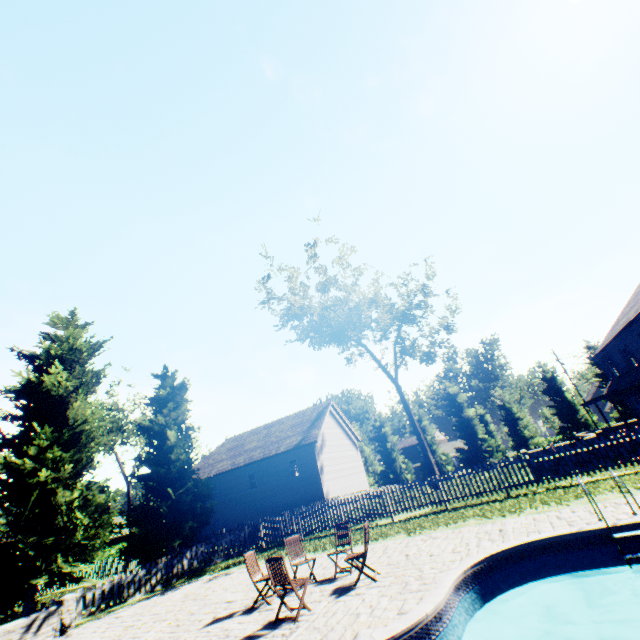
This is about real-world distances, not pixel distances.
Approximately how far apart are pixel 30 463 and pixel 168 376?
989 cm

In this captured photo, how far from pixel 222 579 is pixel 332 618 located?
8.52 meters

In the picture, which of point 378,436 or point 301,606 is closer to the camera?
point 301,606

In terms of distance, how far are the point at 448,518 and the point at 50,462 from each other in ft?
54.9

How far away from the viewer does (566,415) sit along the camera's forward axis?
3616 cm

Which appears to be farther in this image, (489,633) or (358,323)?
(358,323)

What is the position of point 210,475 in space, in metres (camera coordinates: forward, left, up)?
(33.97, 11.62, -16.51)

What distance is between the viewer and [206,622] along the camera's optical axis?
7.65 metres

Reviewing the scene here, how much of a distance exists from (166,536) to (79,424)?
8.22 metres

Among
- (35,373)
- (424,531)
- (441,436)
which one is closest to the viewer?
(424,531)

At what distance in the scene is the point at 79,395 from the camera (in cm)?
1573

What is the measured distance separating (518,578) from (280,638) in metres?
5.13

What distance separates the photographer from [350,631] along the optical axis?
524 cm

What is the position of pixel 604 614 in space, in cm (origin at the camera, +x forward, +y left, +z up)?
(644, -572, -592)

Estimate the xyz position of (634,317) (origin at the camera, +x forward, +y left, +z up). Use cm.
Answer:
(2044, -2009, 16)

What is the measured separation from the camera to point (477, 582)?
21.7 ft

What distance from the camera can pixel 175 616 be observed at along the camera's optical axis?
29.1 feet

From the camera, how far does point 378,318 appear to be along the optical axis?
2530cm

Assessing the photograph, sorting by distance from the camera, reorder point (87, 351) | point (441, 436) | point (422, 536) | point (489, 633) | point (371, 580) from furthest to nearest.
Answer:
1. point (441, 436)
2. point (87, 351)
3. point (422, 536)
4. point (371, 580)
5. point (489, 633)

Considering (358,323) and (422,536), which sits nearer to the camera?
(422,536)

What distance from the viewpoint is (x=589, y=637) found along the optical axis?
21.0ft

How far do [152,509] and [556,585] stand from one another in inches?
760

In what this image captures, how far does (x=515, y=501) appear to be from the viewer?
39.2 ft
